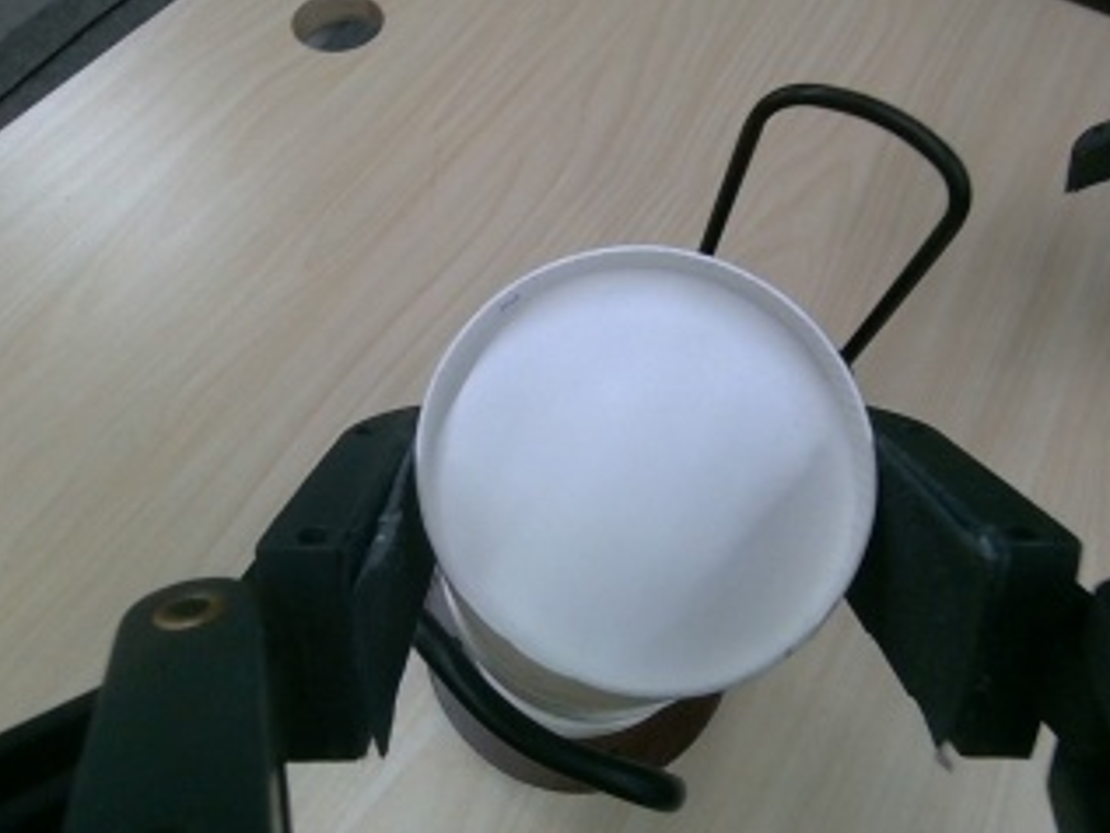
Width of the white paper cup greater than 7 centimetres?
No.
